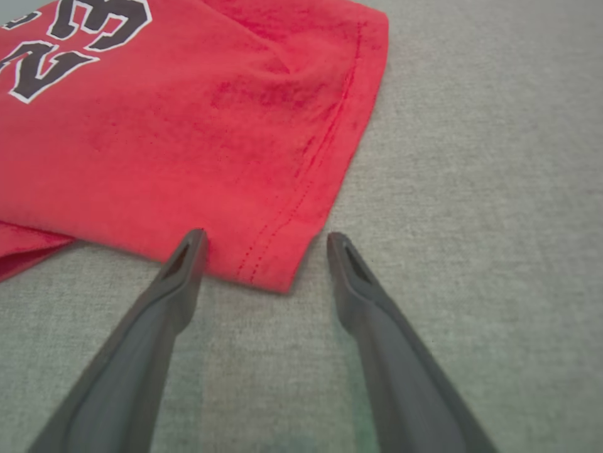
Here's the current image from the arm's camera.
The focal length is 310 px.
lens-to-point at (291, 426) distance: 3.3 inches
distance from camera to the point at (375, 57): 6.5 inches
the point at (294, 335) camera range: 3.8 inches
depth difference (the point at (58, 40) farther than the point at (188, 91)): 1.1 inches
